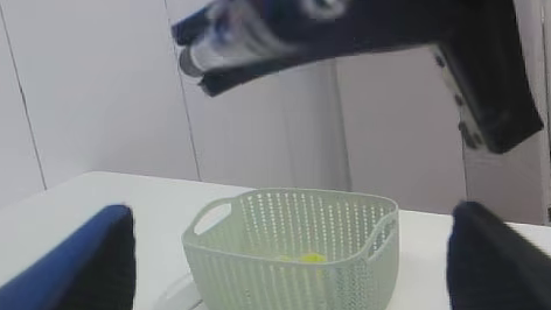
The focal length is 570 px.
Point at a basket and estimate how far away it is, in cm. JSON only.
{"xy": [297, 293], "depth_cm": 51.2}
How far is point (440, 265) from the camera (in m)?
0.640
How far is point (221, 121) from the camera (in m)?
1.497
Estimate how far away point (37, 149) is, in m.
1.105
